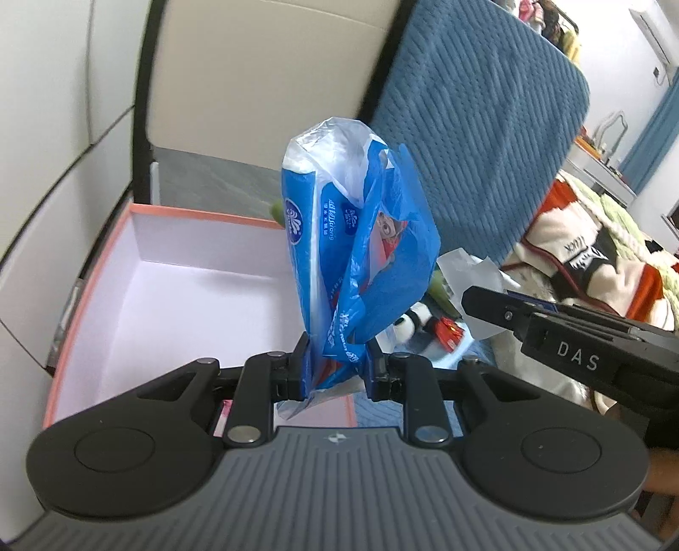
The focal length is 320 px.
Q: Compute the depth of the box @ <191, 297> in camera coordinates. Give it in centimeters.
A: 45.6 centimeters
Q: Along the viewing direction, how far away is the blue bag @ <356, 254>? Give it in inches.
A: 4.8 inches
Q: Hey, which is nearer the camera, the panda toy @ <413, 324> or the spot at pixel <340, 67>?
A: the spot at pixel <340, 67>
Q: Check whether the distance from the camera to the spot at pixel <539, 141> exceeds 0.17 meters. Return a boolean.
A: true
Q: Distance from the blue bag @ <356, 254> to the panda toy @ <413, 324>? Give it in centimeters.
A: 41.1 centimeters
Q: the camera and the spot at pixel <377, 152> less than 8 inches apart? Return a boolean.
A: true
